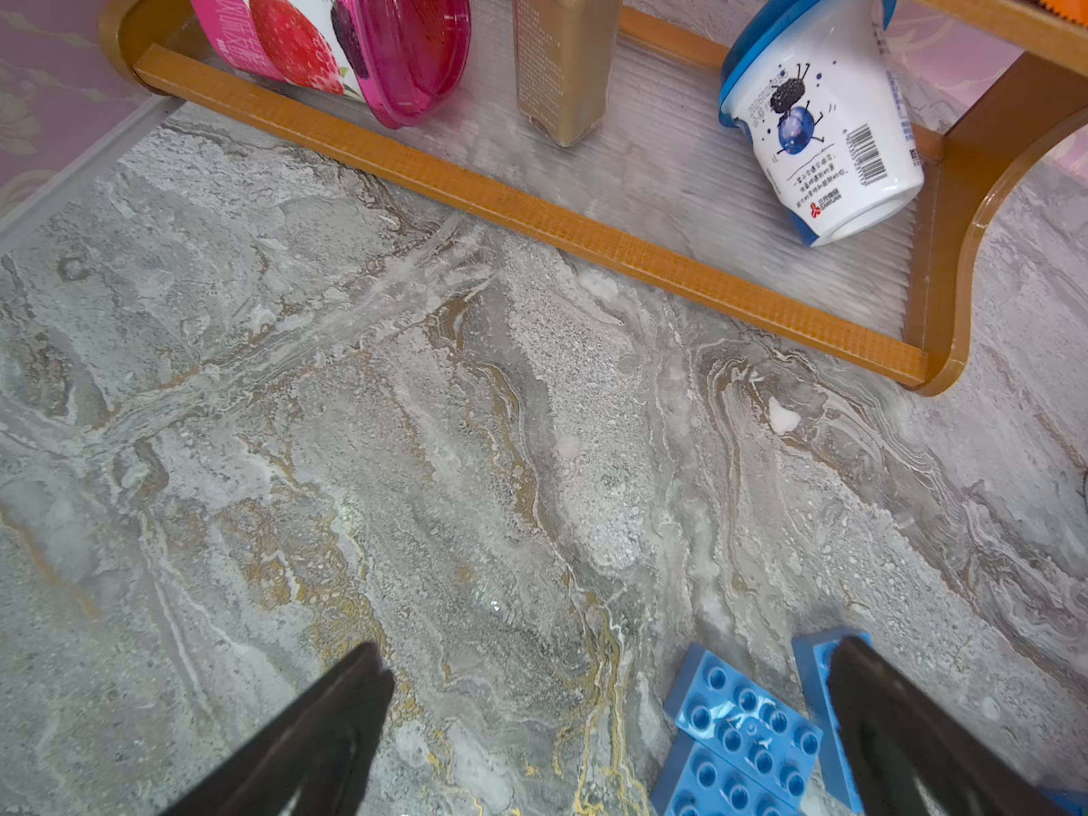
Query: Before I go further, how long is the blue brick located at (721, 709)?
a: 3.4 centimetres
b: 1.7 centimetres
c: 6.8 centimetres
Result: c
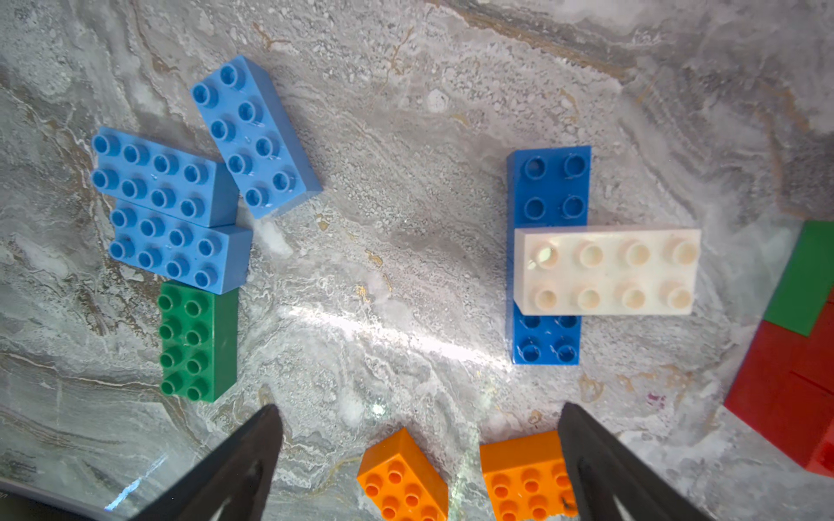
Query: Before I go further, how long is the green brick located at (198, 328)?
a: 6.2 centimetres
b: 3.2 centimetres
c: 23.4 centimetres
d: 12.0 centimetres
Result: a
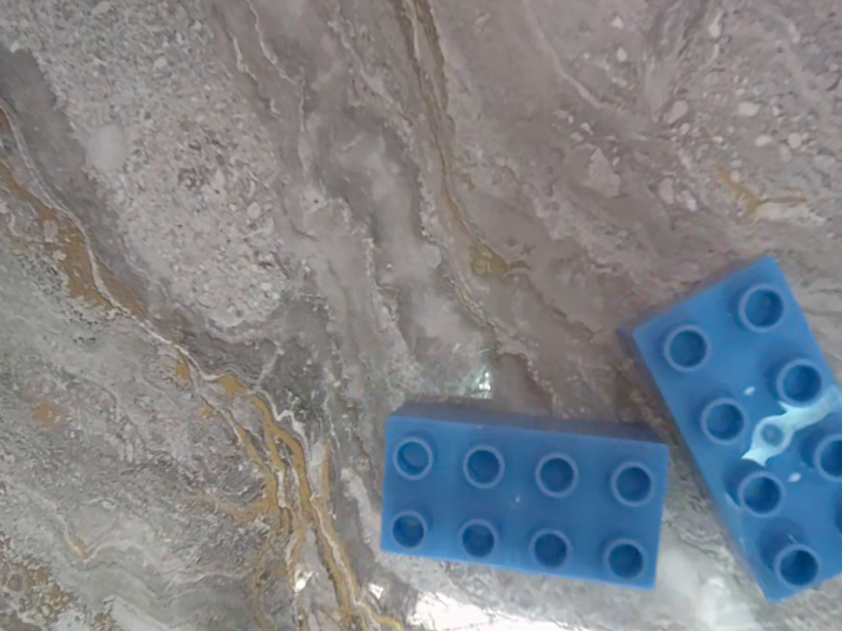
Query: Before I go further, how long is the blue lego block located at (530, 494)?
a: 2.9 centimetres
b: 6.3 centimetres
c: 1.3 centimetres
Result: b
